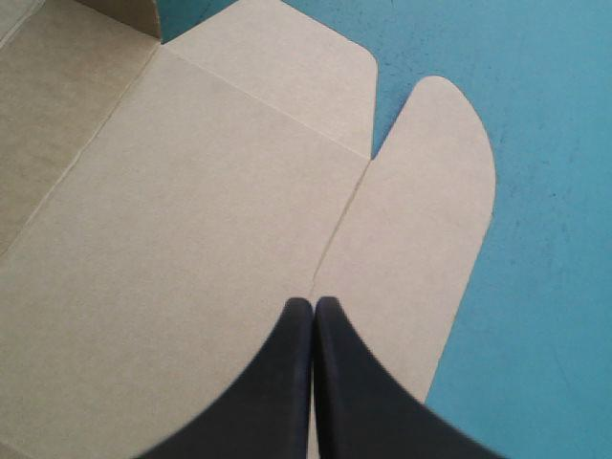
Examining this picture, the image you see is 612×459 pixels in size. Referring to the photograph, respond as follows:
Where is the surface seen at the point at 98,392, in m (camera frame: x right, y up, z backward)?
(-0.119, -0.107, -0.275)

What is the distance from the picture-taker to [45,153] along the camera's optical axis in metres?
0.315

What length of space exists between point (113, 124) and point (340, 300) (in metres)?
0.199

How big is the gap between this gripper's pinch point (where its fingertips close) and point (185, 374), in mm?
193

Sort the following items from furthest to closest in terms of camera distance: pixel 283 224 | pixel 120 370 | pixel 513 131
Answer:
1. pixel 513 131
2. pixel 283 224
3. pixel 120 370

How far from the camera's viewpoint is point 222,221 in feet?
1.059

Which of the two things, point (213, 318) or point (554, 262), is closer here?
point (213, 318)

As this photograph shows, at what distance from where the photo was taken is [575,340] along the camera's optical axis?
13.53 inches

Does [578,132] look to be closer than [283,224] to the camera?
No

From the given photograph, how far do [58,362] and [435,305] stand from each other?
24.3 cm

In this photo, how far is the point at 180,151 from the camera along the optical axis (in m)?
0.334

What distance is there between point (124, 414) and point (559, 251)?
0.325 metres

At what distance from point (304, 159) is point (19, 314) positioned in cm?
20.8

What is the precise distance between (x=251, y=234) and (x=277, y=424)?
259mm

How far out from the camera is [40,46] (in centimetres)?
34.1

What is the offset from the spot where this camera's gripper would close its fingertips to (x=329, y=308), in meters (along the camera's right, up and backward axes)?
(0.004, 0.008, 0.011)

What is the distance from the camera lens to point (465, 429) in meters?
0.311

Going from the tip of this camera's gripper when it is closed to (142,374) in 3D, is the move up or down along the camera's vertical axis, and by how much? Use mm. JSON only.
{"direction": "down", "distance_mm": 67}

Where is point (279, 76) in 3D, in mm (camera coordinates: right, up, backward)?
(-20, 103, -375)

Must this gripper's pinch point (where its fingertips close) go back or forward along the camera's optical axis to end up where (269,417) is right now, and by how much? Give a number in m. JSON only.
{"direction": "back", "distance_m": 0.053}

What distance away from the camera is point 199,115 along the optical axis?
0.347 meters

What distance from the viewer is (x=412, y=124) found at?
0.386m

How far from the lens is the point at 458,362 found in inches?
12.82

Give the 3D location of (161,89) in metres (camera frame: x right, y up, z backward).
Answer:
(-0.106, 0.087, -0.349)

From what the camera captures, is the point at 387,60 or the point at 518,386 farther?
the point at 387,60

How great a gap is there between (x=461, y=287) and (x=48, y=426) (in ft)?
0.904

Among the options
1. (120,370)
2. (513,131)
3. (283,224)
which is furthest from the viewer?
(513,131)
